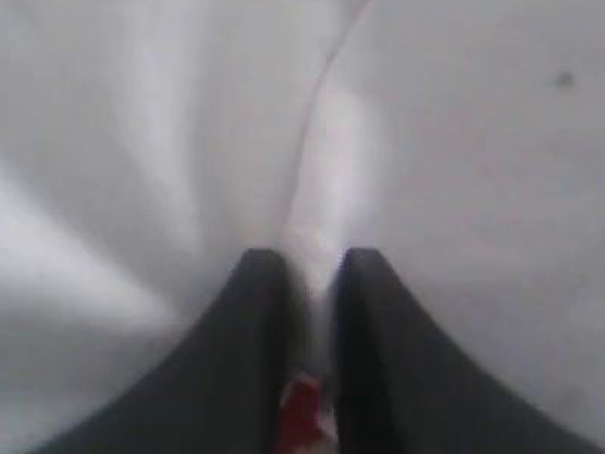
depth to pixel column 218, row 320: 91 mm
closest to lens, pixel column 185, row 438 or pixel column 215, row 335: pixel column 185, row 438
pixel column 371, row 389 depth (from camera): 76 mm
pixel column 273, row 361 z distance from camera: 81 mm
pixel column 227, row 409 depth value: 72 mm
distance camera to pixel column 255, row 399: 73 mm
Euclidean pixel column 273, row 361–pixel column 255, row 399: 8 mm
